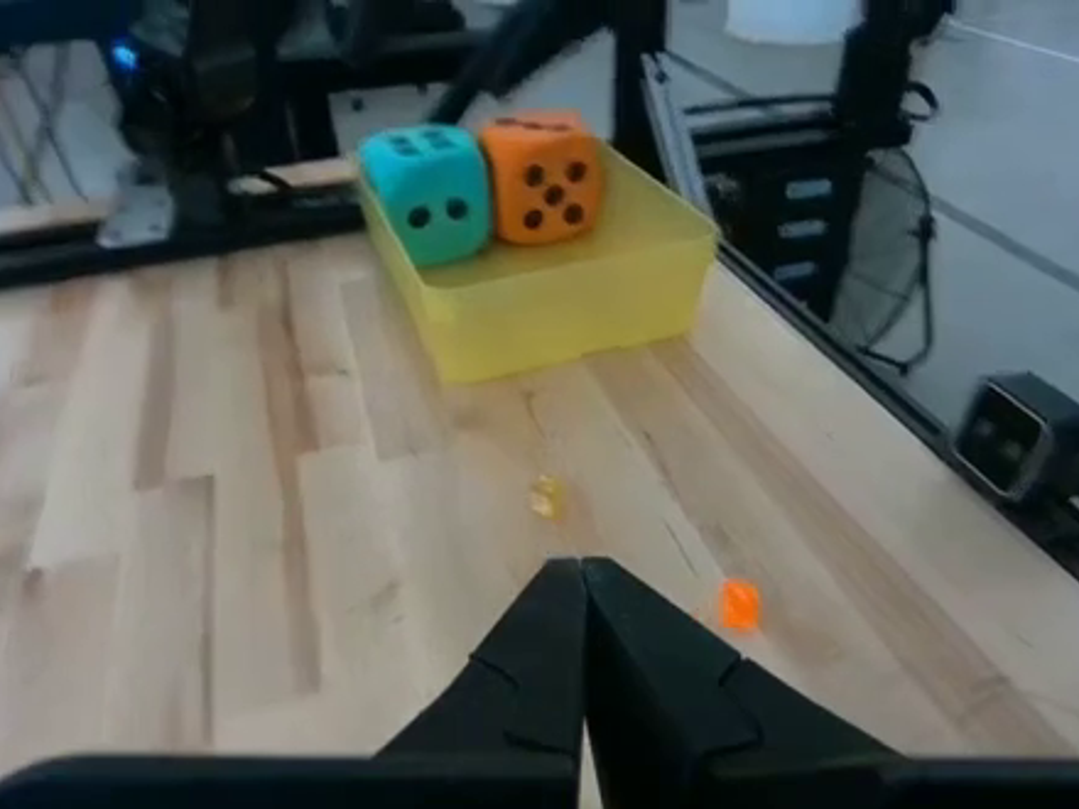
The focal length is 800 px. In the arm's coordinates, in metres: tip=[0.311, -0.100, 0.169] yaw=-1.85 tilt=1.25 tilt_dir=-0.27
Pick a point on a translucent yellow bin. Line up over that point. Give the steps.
Translucent yellow bin: at (528, 307)
Going straight down, the gripper lands: below the picture
Offset right in the picture ≈ -0.007 m
Offset up in the picture ≈ 0.332 m
Picture right, in the arm's axes = (cos(yaw), sin(yaw)) = (cos(-1.85), sin(-1.85)) = (-0.276, -0.961)
Picture up, in the arm's axes = (-sin(yaw), cos(yaw)) = (0.961, -0.276)
Move = offset right × picture right + offset up × picture up = -0.007 × (-0.276, -0.961) + 0.332 × (0.961, -0.276) = (0.321, -0.085) m
Target = tip + move = (0.311, -0.100) + (0.321, -0.085) = (0.632, -0.185) m
Distance to move = √(0.321² + (-0.085)²) = 0.332 m
Lined up already (within 0.02 m)? 0.332 ≥ 0.02, so no
